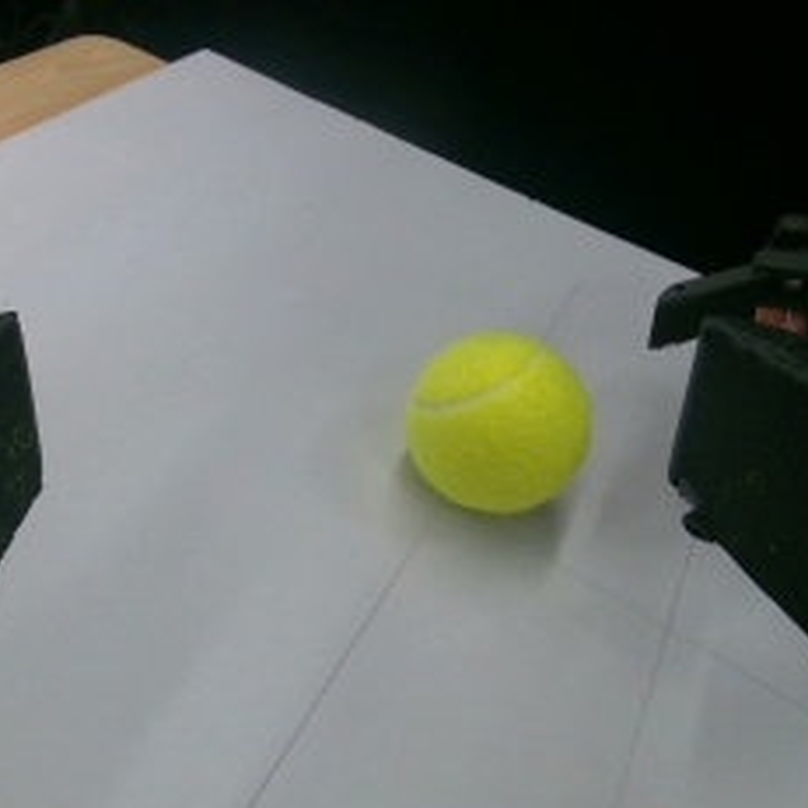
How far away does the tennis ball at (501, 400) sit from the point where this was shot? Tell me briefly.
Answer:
I'd estimate 25.4 cm.
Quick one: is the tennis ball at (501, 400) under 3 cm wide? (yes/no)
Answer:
no
